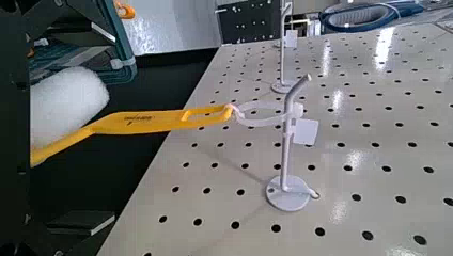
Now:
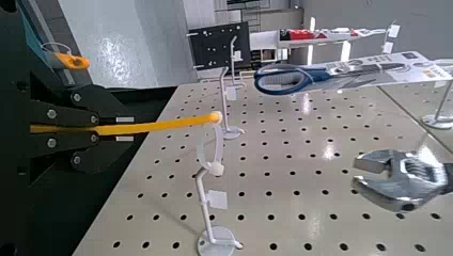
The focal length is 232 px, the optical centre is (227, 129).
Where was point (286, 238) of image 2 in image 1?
[373, 189]
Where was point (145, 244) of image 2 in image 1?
[206, 190]
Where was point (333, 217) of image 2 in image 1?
[429, 170]
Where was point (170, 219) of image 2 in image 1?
[230, 167]
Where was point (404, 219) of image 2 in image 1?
out of view
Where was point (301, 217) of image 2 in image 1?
[386, 168]
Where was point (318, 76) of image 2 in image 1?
[408, 9]
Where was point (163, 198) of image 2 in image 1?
[220, 148]
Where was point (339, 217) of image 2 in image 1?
[435, 170]
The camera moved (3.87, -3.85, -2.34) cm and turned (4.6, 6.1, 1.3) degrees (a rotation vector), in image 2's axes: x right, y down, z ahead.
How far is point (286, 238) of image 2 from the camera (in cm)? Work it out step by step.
In image 1: (373, 189)
Lens distortion: small
Corrected for the turn = (373, 189) rotated by (-4.6, -6.1, -1.3) degrees = (345, 202)
Disparity in x = 345 − 286 = 59 px
Pixels from centre = 345 − 227 = 118 px
Depth = (focal length × move right − pixels from centre × move ahead) ÷ disparity = (232 × 3.87 − 118 × (-2.34)) ÷ 59 = (897.84 − (-276.12)) ÷ 59 = 1173.96 ÷ 59 = 19.9 cm
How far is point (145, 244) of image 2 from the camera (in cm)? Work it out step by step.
In image 1: (206, 190)
Lens distortion: small
Corrected for the turn = (206, 190) rotated by (-4.6, -6.1, -1.3) degrees = (182, 212)
Disparity in x = 182 − 145 = 37 px
Pixels from centre = 182 − 227 = -45 px
Depth = (focal length × move right − pixels from centre × move ahead) ÷ disparity = (232 × 3.87 − (-45) × (-2.34)) ÷ 37 = (897.84 − 105.3) ÷ 37 = 792.54 ÷ 37 = 21.4 cm
